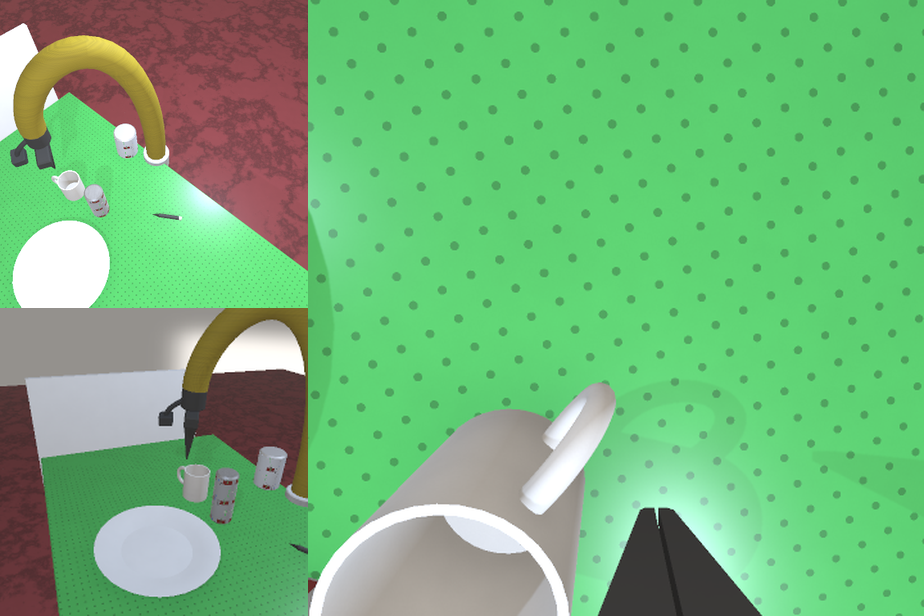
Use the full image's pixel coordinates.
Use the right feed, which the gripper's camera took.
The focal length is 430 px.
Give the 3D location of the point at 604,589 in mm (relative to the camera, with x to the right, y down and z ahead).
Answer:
(-5, 131, 198)

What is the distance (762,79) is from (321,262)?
206 millimetres

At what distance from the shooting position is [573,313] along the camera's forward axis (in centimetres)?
18.9

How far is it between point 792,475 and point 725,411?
4.5 centimetres

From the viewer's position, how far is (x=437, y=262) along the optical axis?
0.611 ft

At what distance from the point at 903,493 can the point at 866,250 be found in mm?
117

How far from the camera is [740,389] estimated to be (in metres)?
0.193

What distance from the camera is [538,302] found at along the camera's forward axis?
18.8 cm

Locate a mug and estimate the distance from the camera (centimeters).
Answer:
(469, 549), 18.8 centimeters

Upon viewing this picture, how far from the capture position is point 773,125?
7.27 inches

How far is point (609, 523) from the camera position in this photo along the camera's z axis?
196mm

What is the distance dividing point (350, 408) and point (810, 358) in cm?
20.6

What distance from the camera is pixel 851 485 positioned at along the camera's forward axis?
0.647 feet

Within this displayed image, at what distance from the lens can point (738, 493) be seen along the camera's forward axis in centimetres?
19.6

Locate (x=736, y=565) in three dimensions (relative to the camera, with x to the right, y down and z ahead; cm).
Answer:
(5.7, 12.1, 19.9)
